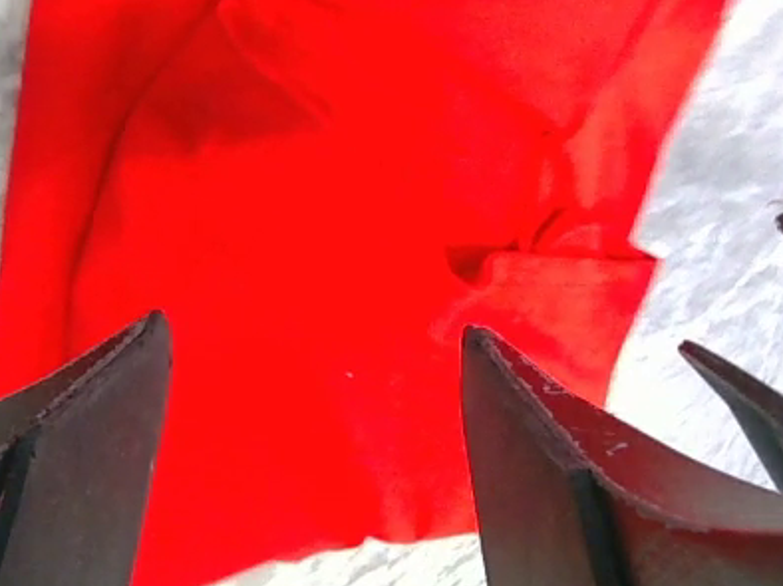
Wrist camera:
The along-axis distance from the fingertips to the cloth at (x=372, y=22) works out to 12 centimetres.
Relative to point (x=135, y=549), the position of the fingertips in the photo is higher.
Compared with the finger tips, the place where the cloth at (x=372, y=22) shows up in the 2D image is higher.
